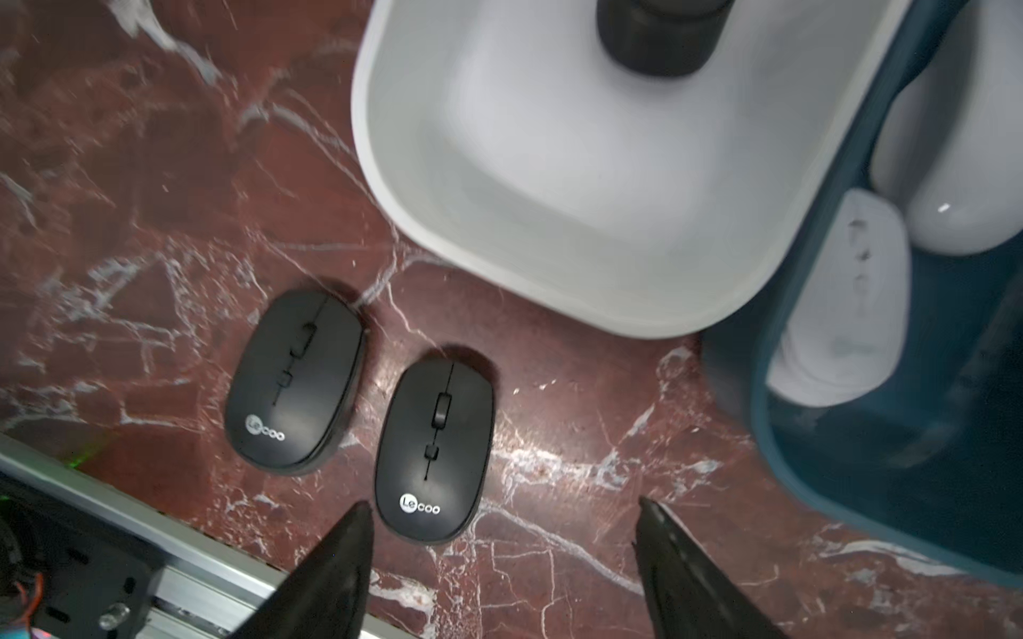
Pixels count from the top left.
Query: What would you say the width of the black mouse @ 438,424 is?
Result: 5.7cm.
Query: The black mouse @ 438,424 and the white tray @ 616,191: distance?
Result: 14.6cm.
